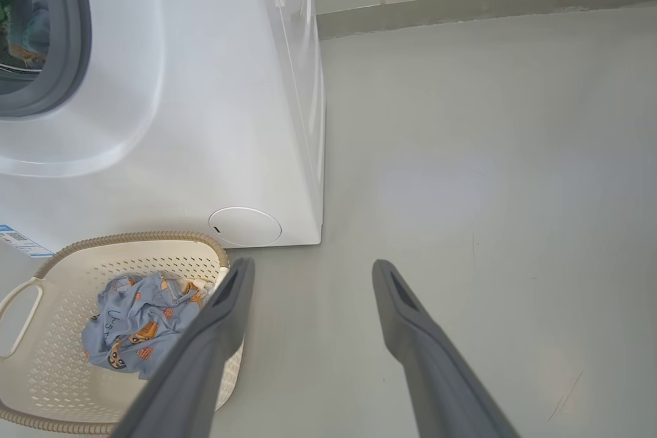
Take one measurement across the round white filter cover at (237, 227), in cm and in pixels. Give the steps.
Physical size ~ 10.2 cm
Endpoints: (211, 227), (280, 227)
Size in pixels = 280 - 211 = 69 px
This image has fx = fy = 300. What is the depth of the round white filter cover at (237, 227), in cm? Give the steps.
Depth = focal length * physical size / size in pixels = 300 * 10.2 / 69 = 44.3 cm
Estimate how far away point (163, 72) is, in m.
0.25
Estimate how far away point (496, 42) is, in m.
0.73
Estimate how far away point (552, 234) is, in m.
0.43
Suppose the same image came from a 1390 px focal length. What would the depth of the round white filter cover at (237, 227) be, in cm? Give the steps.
Depth = focal length * physical size / size in pixels = 1390 * 10.2 / 69 = 205.5 cm
